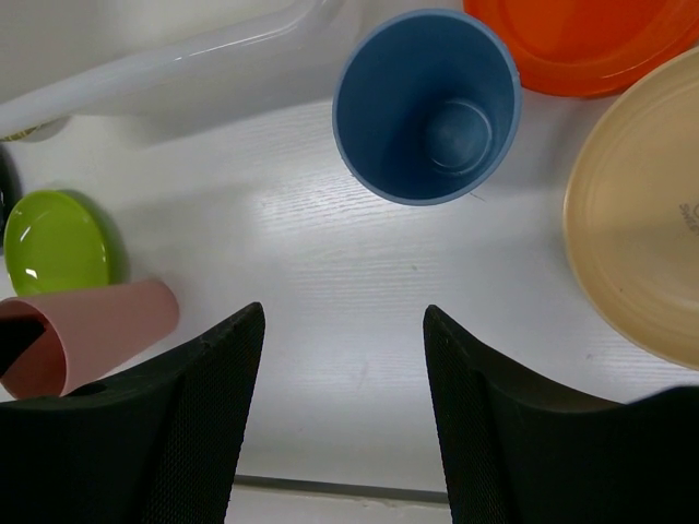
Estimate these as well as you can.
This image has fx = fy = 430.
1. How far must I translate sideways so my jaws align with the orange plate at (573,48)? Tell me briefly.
Probably 143mm to the right.
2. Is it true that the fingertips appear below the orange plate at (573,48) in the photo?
Yes.
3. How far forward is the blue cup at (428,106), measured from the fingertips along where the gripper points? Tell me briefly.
199mm.
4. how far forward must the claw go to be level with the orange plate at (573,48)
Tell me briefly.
Still 201mm.
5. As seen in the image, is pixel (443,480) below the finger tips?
Yes.
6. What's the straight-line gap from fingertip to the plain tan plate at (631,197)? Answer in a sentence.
The fingertips are 234mm from the plain tan plate at (631,197).
